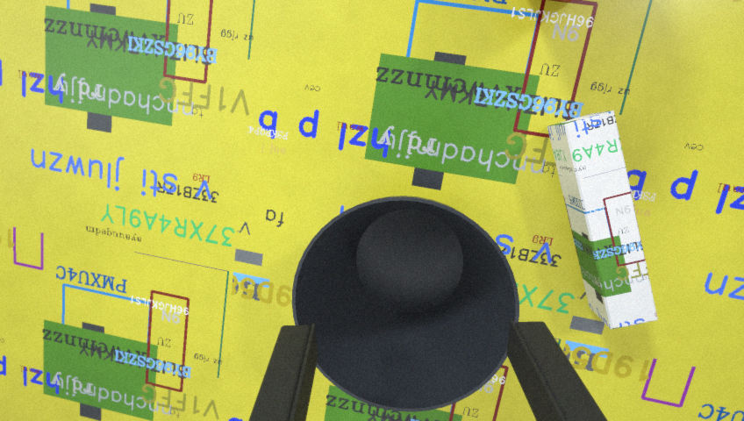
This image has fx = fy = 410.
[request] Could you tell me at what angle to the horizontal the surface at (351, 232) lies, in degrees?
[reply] about 75 degrees
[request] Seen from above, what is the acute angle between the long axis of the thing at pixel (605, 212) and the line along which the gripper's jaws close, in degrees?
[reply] about 75 degrees
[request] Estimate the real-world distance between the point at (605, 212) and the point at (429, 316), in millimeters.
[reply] about 96mm
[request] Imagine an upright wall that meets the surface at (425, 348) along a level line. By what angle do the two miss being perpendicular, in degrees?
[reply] about 76 degrees
